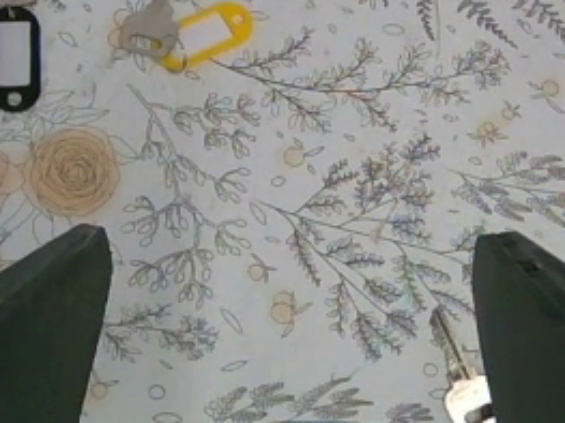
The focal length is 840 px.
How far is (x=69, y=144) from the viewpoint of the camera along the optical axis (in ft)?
1.177

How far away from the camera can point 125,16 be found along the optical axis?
1.228 feet

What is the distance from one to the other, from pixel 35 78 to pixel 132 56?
4.3 centimetres

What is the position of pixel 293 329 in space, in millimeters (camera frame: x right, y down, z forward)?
(5, 49, 359)

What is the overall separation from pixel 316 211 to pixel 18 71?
14.3 centimetres

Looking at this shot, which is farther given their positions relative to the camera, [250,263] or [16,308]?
[250,263]

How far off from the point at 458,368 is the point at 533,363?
25.8cm

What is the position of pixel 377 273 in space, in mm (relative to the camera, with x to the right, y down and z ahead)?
(42, 27, 369)

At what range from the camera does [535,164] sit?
393 millimetres

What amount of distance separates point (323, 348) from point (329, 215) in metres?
0.058

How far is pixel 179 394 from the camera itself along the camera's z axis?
346 millimetres

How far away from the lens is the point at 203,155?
1.206 feet

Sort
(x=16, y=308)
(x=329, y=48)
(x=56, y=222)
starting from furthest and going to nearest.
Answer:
1. (x=329, y=48)
2. (x=56, y=222)
3. (x=16, y=308)

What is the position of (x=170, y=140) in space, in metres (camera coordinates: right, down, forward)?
(-0.049, -0.031, 0.366)

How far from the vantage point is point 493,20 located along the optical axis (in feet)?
1.330

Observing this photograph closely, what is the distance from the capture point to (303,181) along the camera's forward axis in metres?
0.373

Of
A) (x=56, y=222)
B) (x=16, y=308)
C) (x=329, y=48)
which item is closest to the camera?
(x=16, y=308)

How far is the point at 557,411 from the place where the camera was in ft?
0.349

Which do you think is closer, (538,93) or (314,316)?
(314,316)

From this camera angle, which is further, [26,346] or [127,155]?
[127,155]

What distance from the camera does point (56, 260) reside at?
4.93 inches

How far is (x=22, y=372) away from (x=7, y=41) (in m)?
0.283

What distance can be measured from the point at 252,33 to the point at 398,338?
152 millimetres
